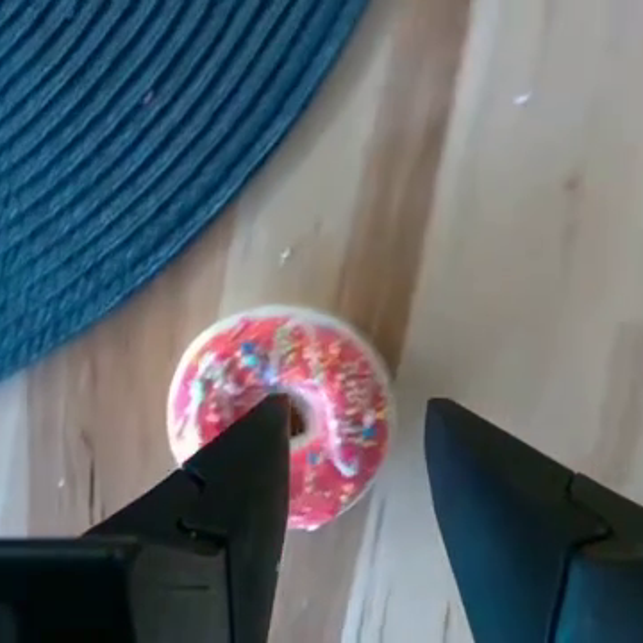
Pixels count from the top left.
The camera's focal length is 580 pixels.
Along the tool axis, the pink sprinkled mini donut @ (345, 402) sits beyond the tool tip by 1 cm.
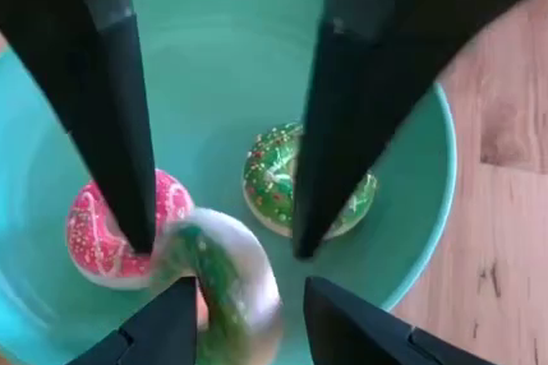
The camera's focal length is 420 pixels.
Along the tool axis, the green donut @ (276, 174) sits beyond the tool tip by 5 cm.
